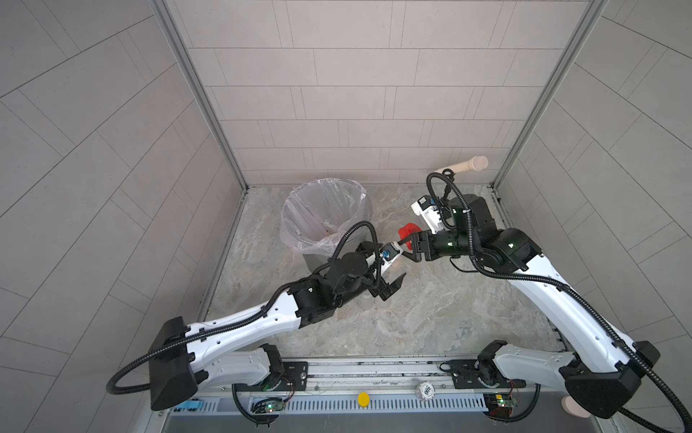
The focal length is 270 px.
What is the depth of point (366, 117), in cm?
100.7
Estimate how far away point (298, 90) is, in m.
0.924
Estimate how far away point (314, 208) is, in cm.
89.3
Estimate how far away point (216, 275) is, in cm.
96.7
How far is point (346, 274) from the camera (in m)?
0.494
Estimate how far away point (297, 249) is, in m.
0.731
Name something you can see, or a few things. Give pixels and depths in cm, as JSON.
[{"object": "clear plastic bin liner", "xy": [313, 212], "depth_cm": 88.9}]
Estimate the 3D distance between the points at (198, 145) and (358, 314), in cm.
79.7
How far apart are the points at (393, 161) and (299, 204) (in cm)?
51.2
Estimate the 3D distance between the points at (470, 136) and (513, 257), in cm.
75.2
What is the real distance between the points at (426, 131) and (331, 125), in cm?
37.9
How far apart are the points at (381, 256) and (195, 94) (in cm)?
84.0
